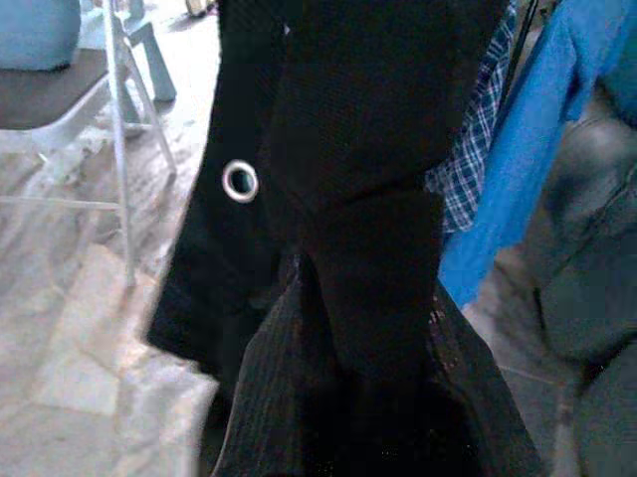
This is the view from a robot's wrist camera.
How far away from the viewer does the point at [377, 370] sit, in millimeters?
Approx. 61 millimeters
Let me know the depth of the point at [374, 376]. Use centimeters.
Approx. 6.1 centimeters
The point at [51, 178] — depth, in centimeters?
Approx. 116.3 centimeters
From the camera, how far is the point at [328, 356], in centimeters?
Approx. 6.3 centimeters
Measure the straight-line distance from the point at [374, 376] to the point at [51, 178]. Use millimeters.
Approx. 1362 millimeters
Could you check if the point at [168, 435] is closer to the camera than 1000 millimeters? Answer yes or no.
Yes
